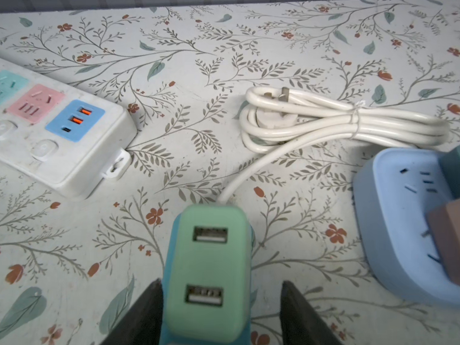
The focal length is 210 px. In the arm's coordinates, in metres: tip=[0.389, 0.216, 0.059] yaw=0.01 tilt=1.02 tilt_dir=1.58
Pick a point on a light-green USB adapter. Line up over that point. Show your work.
Light-green USB adapter: pixel (207, 302)
Where the gripper would land: (220, 292)
Gap right in the picture ≈ -0.004 m
Gap up in the picture ≈ -0.004 m
Picture right, in the arm's axes = (cos(yaw), sin(yaw)) = (cos(0.01), sin(0.01)) = (1.000, 0.010)
Picture up, in the arm's axes = (-sin(yaw), cos(yaw)) = (-0.010, 1.000)
Move = gap right · picture right + gap up · picture up = -0.004 · (1.000, 0.010) + (-0.004) · (-0.010, 1.000) = (-0.004, -0.004) m
New position = tip + move = (0.389, 0.216) + (-0.004, -0.004) = (0.385, 0.212) m
Length of the move = √((-0.004)² + (-0.004)²) = 0.006 m
Already lined up (within 0.02 m)? 0.006 < 0.02, so yes
